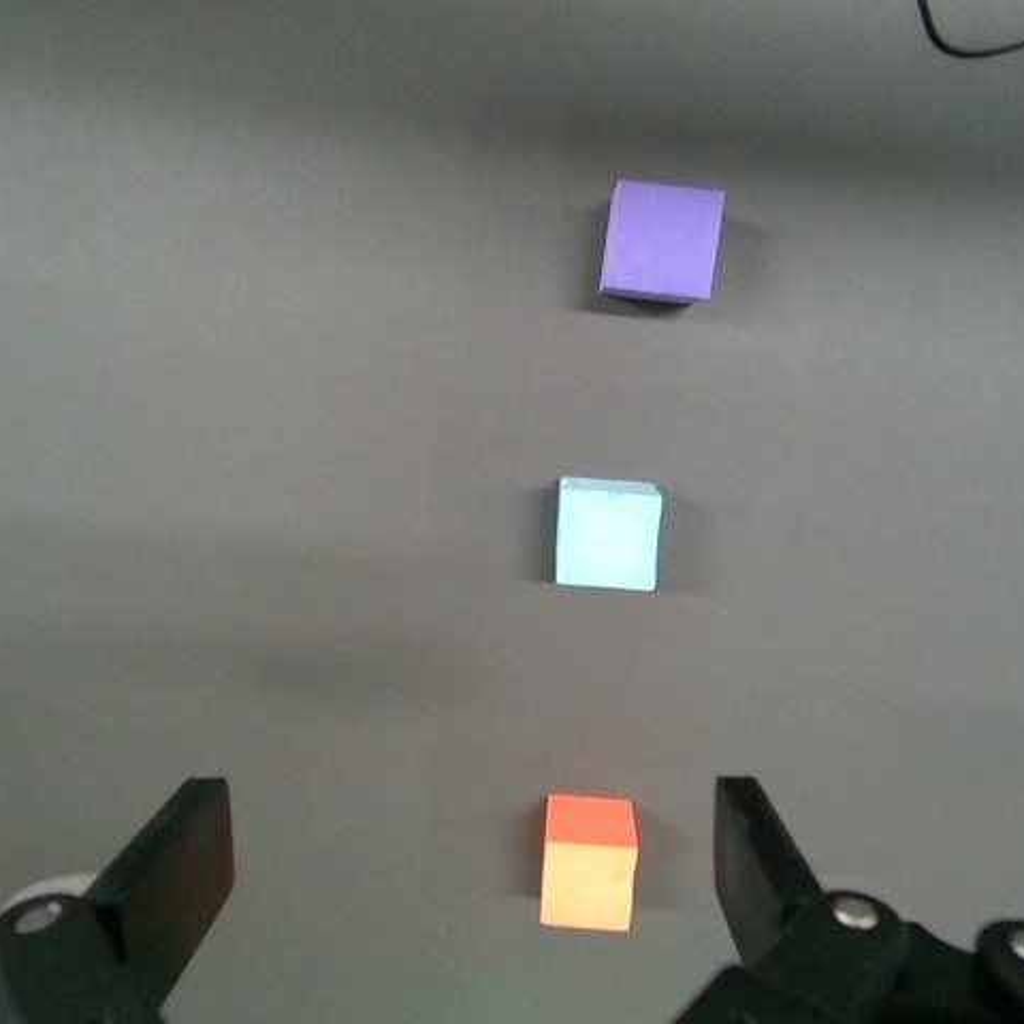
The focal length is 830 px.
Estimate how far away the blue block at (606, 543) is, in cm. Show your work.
True span ≈ 6.5 cm
Edge pixels: (604, 588), (611, 482)
Span in pixels = √((611 − 604)² + (588 − 482)²) = 106 px
Distance = focal length × true span / span in pixels = 830 × 6.5 / 106 = 50.9 cm
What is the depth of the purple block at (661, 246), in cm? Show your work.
True span ≈ 6.2 cm
Edge pixels: (654, 299), (669, 187)
Span in pixels = √((669 − 654)² + (299 − 187)²) = 113 px
Distance = focal length × true span / span in pixels = 830 × 6.2 / 113 = 45.5 cm
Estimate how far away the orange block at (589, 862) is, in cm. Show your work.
True span ≈ 5.9 cm
Edge pixels: (545, 860), (635, 866)
Span in pixels = √((635 − 545)² + (866 − 860)²) = 90 px
Distance = focal length × true span / span in pixels = 830 × 5.9 / 90 = 54.4 cm
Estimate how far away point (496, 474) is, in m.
0.559
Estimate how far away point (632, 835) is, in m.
0.555
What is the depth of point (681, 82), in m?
0.505
